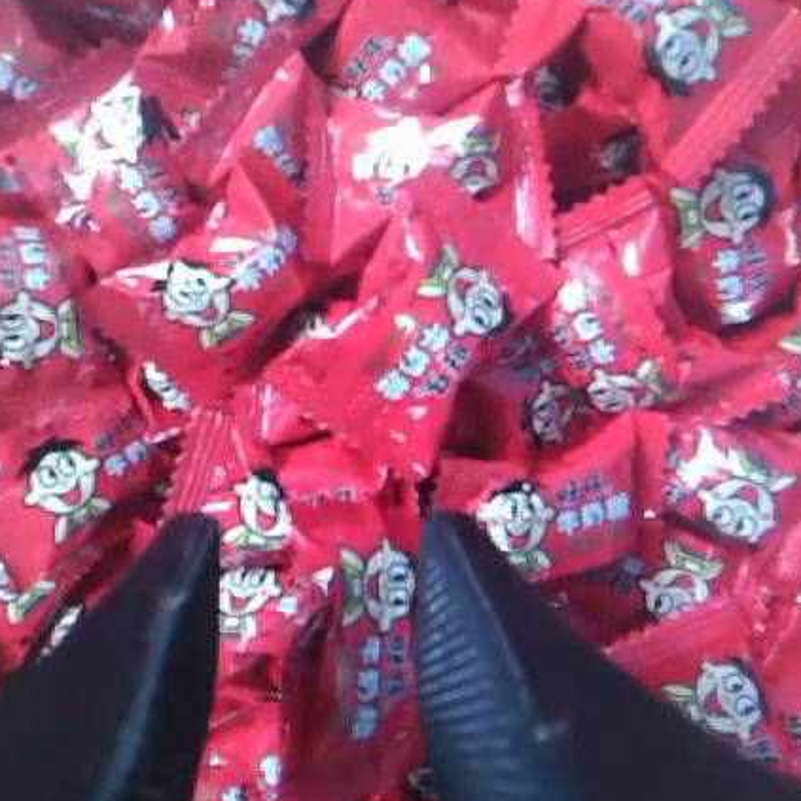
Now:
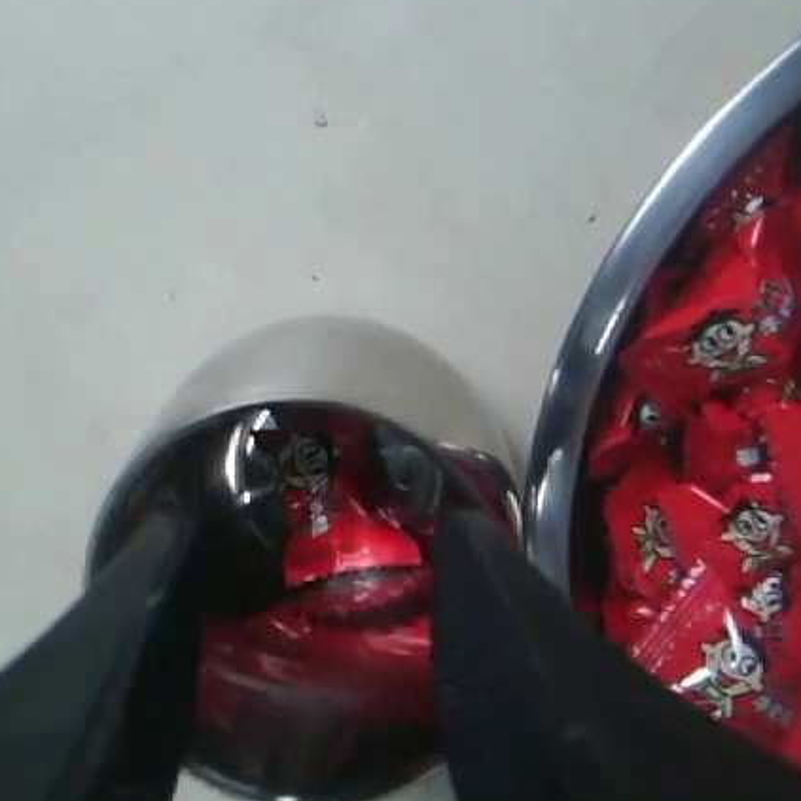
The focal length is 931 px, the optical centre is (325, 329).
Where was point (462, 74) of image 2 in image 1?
out of view
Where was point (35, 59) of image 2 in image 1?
out of view
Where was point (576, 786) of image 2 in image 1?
on the gripper
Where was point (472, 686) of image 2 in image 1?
on the gripper
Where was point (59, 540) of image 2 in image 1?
out of view
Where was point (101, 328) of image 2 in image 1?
out of view
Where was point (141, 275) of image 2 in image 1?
out of view
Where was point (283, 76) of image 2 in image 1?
out of view
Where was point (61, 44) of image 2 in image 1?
out of view
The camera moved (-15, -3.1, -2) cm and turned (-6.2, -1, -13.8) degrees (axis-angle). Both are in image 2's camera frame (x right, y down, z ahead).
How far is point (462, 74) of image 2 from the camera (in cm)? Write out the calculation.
In image 1: out of view, so can't triangulate
Depth ≈ 20.3 cm
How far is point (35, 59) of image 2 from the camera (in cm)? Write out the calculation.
In image 1: out of view, so can't triangulate
Depth ≈ 21.3 cm
